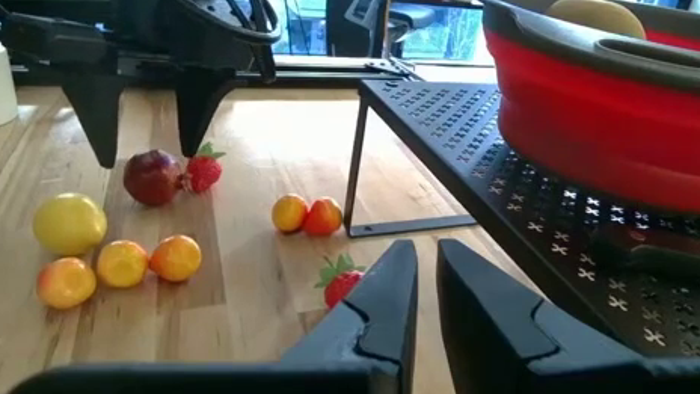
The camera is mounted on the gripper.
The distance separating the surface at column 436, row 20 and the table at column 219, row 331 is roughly 3348 millimetres.
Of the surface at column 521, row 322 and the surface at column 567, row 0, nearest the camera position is the surface at column 521, row 322.
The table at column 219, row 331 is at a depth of 319 millimetres.
